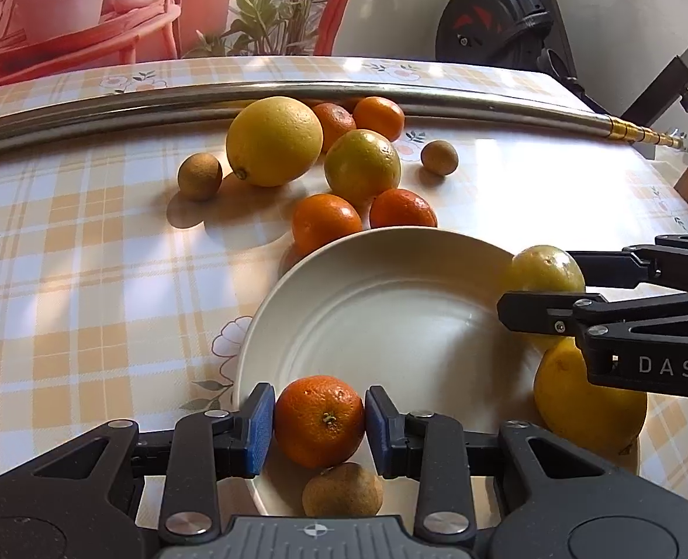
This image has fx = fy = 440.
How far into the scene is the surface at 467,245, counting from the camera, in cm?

It's 23.3 centimetres away.

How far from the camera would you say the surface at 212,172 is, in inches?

The camera is 9.3 inches from the surface at 212,172.

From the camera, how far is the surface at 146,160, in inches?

It's about 10.3 inches away.

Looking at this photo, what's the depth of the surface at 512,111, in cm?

Close to 39.0 centimetres.

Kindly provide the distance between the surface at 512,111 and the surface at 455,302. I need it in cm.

It comes to 26.3 centimetres.

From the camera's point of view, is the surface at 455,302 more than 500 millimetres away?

no

